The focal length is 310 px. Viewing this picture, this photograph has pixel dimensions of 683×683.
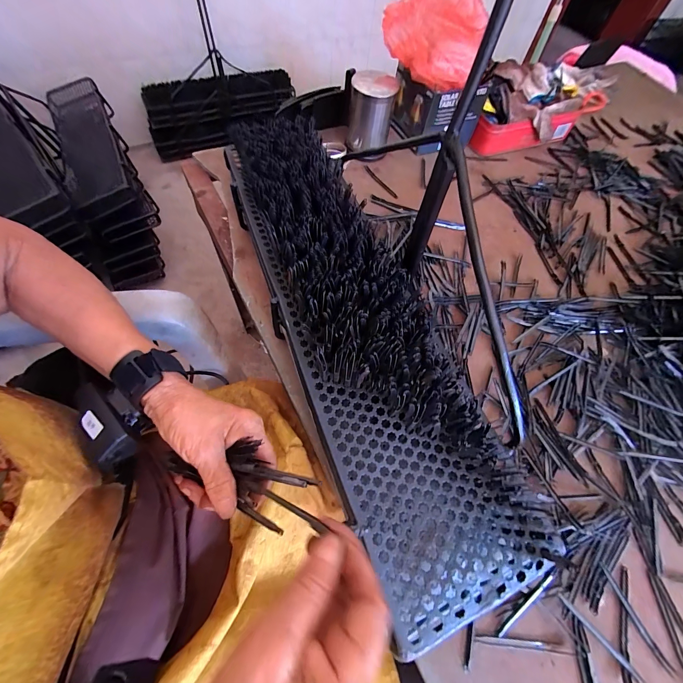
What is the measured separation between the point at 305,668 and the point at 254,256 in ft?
1.442

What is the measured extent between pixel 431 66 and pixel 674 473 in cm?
67.8

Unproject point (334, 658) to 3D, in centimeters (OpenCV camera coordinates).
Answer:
(-0.3, 14.8, 14.7)

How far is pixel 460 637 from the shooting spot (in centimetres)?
28.2

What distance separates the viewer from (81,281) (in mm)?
272

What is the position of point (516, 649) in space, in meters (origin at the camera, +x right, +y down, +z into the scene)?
(0.157, 0.277, 0.282)

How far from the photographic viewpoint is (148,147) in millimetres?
1294

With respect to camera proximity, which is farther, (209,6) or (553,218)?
(209,6)

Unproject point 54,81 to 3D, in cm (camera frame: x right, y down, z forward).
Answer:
(-95.0, -86.2, 104.2)

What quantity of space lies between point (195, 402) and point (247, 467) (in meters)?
0.066

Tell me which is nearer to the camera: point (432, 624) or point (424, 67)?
point (432, 624)

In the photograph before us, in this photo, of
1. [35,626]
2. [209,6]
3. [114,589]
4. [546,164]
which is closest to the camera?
[35,626]

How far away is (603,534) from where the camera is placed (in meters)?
0.328

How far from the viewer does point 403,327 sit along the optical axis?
28.7 cm

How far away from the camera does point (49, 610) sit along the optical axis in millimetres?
200

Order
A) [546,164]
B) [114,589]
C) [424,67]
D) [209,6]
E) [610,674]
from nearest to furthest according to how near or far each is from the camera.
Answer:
1. [114,589]
2. [610,674]
3. [424,67]
4. [546,164]
5. [209,6]

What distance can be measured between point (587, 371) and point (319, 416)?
372mm

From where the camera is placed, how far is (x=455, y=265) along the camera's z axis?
488 millimetres

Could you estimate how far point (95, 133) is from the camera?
34.11 inches

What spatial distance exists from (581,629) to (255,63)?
177.3 cm

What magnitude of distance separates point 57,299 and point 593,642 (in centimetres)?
55.7

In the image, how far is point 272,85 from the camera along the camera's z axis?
1318 millimetres

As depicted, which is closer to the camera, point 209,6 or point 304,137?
point 304,137
